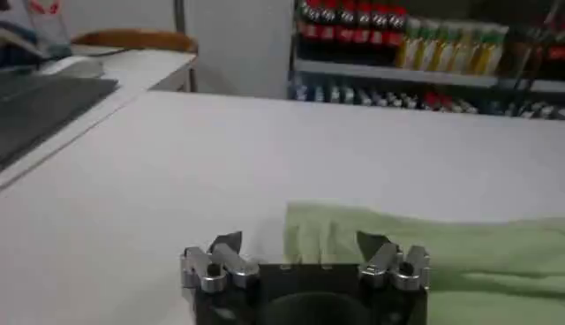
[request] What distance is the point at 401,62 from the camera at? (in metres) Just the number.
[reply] 1.258
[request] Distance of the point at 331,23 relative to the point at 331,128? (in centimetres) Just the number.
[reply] 87.6
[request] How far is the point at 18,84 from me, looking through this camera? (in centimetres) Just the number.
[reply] 51.3
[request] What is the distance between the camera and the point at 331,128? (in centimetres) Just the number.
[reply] 48.3
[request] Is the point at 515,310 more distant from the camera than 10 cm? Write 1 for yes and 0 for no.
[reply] 1
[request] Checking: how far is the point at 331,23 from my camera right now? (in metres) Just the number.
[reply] 1.180
